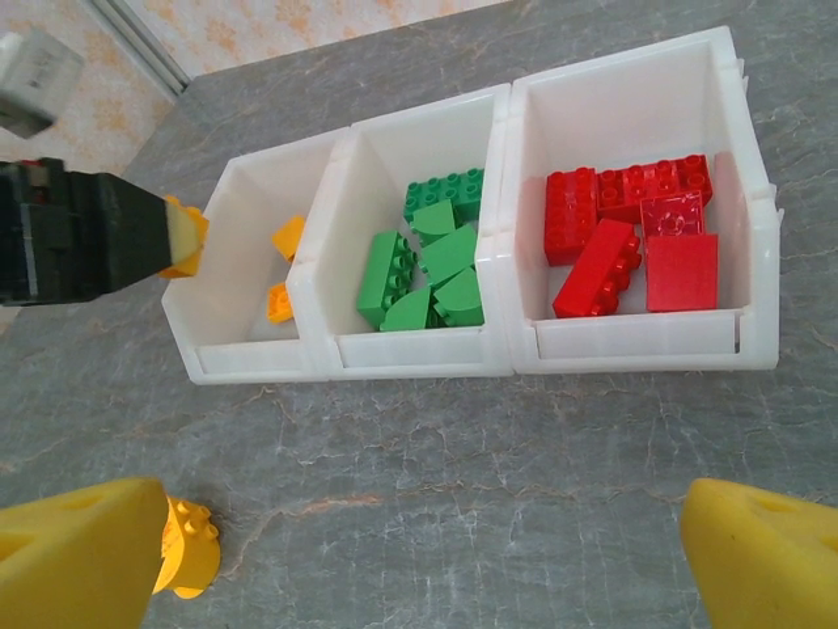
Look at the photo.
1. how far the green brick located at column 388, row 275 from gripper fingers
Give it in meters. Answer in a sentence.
The distance separating the green brick located at column 388, row 275 from the fingertips is 0.255m.
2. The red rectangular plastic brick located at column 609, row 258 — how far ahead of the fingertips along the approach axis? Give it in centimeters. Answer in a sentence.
Only counting the approach direction, the red rectangular plastic brick located at column 609, row 258 is forward of the fingertip plane by 19.4cm.
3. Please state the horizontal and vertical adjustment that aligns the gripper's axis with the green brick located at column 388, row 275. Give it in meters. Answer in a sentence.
To line the gripper up with the green brick located at column 388, row 275 in its own frame, it should move 0.024m to the left and 0.056m down.
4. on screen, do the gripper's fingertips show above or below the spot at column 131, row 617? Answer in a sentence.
In the picture, the gripper's fingertips are above the spot at column 131, row 617.
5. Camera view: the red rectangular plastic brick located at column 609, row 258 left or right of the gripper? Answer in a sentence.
The side of the gripper that the red rectangular plastic brick located at column 609, row 258 is on is the right.
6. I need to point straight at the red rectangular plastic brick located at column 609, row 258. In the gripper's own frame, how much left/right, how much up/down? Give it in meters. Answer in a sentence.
The sideways and vertical offset from the gripper's axis to the red rectangular plastic brick located at column 609, row 258 is 0.100m to the right and 0.024m down.
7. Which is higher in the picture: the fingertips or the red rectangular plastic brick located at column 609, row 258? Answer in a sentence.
In the picture, the red rectangular plastic brick located at column 609, row 258 appears higher than the fingertips.
